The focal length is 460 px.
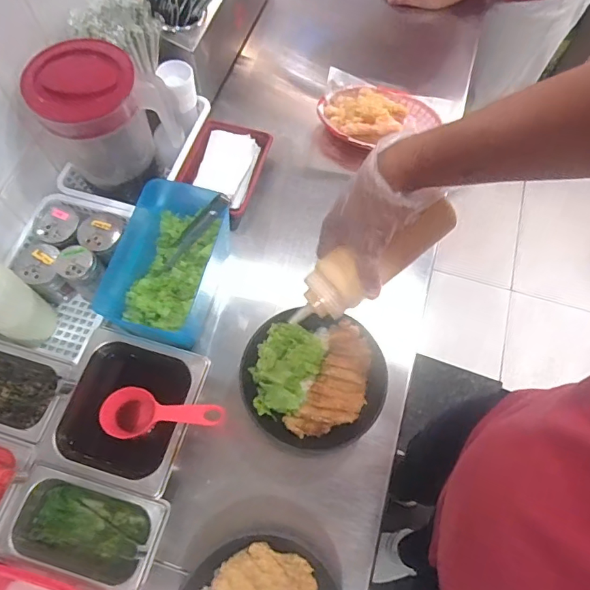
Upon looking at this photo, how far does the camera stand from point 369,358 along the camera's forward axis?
0.601 metres

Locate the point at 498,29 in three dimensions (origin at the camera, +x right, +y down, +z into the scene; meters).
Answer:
(0.482, -0.627, 1.084)

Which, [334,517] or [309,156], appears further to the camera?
[309,156]

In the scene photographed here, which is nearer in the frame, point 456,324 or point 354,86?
point 354,86

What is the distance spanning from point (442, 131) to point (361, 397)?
0.336 metres

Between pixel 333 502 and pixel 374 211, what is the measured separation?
14.95 inches

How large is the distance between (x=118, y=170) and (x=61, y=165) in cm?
10.9

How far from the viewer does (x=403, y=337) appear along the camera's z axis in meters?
1.549

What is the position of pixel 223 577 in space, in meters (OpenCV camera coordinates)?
(-0.077, 0.305, 0.496)

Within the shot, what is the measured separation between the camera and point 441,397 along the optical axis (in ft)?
4.679

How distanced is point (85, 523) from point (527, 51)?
4.336ft

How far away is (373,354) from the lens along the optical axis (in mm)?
603

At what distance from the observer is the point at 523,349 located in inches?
59.93

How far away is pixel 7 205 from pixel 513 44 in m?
1.143

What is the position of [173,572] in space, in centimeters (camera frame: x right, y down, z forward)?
(-14.9, 34.0, 56.3)

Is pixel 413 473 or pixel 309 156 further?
pixel 413 473

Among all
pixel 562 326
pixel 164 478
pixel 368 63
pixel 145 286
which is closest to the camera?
pixel 164 478

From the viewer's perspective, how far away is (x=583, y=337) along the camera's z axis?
149.8cm

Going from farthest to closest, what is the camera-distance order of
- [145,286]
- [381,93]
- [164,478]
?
[381,93], [145,286], [164,478]

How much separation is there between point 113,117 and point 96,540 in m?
0.524

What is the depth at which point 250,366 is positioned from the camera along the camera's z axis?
0.588m

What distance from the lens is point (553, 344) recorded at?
4.954ft

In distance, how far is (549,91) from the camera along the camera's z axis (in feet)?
1.206
